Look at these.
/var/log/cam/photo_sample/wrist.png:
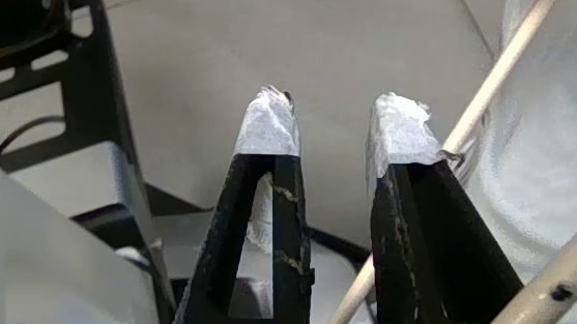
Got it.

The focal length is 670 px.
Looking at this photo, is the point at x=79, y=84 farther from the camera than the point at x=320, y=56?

No.

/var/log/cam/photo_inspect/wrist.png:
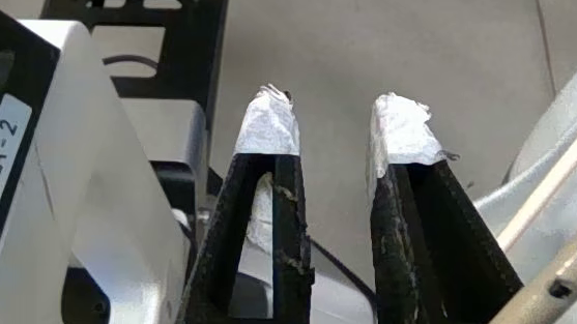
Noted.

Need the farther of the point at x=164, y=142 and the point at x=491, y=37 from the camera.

The point at x=491, y=37.

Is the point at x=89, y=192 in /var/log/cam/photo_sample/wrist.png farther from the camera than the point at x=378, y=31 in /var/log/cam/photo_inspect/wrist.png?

No.

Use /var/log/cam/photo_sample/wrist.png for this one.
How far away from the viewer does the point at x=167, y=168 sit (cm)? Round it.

About 109 cm.

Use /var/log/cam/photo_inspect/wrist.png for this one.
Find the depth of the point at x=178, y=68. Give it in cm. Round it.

About 53 cm.

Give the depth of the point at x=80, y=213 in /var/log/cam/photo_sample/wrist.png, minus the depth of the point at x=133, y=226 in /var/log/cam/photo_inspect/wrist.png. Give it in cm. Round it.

14 cm.

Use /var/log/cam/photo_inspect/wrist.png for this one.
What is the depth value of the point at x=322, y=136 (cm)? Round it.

About 108 cm.

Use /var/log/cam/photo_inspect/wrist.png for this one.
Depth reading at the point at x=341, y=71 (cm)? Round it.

About 114 cm.

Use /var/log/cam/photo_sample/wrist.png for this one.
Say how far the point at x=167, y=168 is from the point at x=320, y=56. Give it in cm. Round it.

About 31 cm.

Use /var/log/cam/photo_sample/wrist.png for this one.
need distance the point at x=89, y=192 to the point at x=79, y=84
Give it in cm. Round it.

About 10 cm.

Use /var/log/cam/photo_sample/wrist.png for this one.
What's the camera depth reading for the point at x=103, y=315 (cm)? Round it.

About 40 cm.

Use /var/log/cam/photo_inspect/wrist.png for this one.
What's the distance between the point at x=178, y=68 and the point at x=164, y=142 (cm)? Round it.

About 7 cm.

